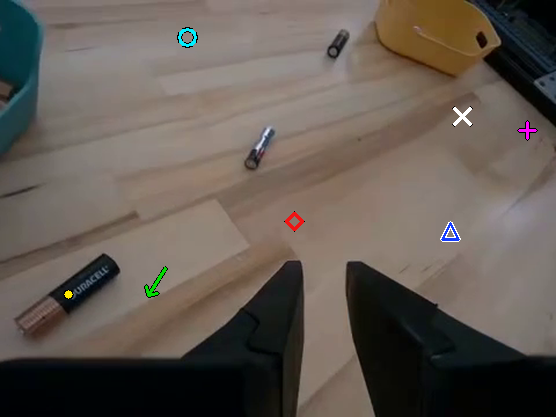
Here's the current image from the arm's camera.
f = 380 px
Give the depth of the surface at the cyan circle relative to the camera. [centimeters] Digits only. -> 34.2
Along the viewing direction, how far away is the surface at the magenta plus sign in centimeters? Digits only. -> 49.4
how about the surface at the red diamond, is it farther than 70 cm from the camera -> No
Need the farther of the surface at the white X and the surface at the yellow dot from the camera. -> surface at the white X
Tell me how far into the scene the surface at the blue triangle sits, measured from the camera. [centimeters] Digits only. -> 32.3
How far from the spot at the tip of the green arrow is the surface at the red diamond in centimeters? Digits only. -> 11.1
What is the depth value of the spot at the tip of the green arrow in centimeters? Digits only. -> 20.6
